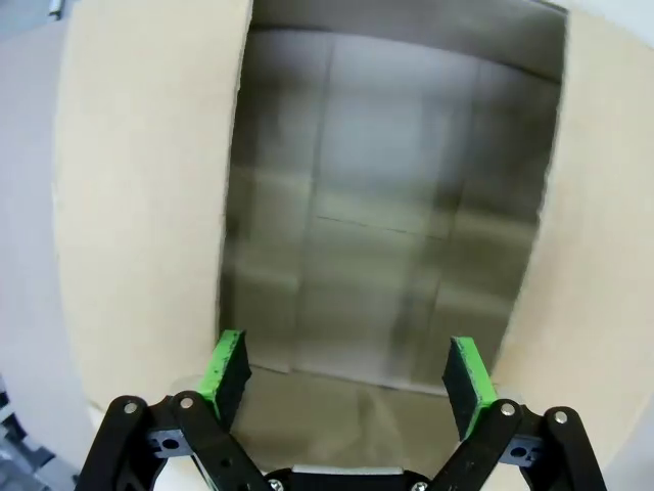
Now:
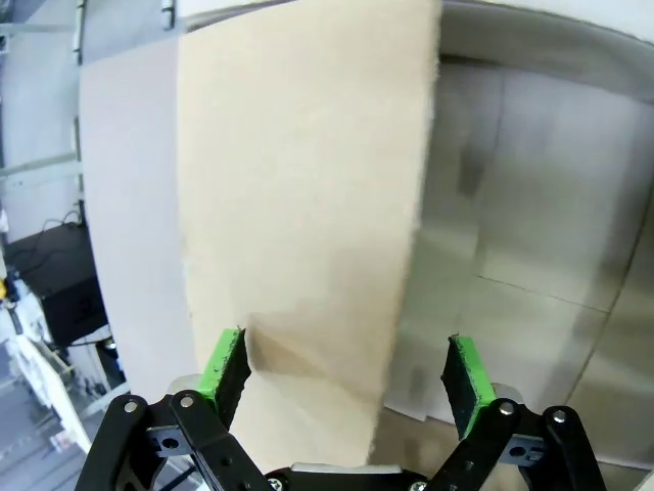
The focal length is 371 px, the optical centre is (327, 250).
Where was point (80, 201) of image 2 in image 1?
out of view
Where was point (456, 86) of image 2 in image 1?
[291, 51]
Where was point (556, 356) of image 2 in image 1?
[404, 288]
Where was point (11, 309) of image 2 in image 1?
out of view
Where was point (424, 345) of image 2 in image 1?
[276, 292]
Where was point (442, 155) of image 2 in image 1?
[279, 110]
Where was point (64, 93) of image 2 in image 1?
out of view
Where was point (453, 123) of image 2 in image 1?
[288, 82]
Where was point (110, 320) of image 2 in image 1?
out of view
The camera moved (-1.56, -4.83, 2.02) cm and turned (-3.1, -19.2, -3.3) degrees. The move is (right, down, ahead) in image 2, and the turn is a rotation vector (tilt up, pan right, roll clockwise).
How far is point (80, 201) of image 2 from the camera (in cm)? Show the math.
In image 1: out of view, so can't triangulate
Depth ≈ 189.4 cm
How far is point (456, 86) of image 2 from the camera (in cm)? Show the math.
In image 1: (291, 51)
Lens distortion: too large to triangulate
Depth ≈ 18.2 cm
